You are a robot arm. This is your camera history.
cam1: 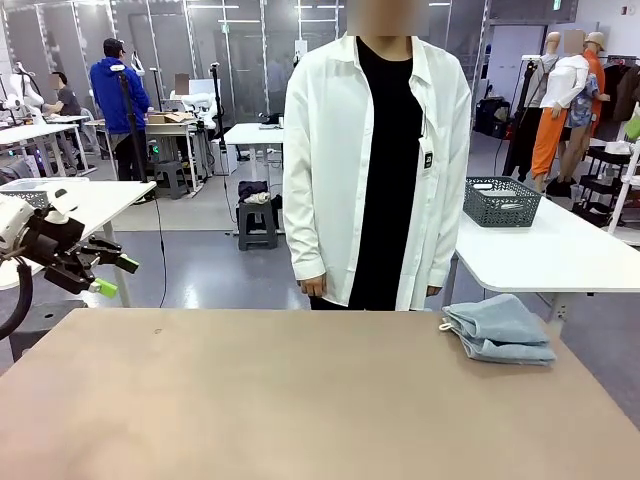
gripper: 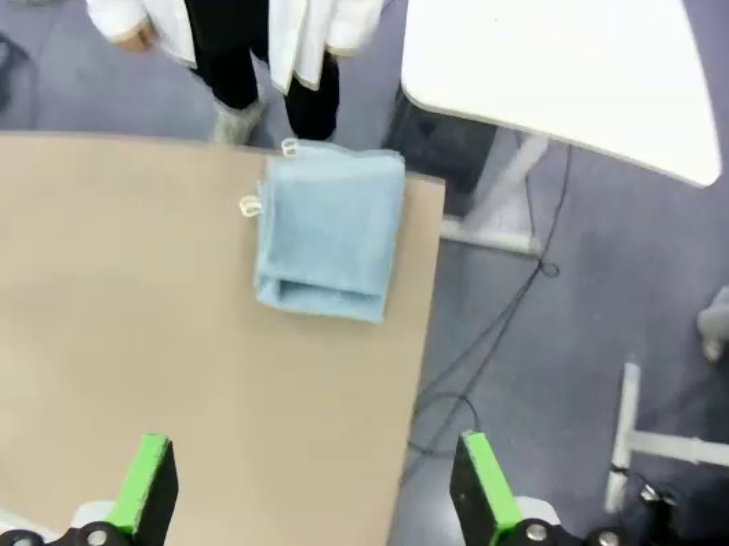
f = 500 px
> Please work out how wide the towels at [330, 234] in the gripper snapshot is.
18.0 cm.
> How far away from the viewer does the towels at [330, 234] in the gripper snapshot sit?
62.9 cm.
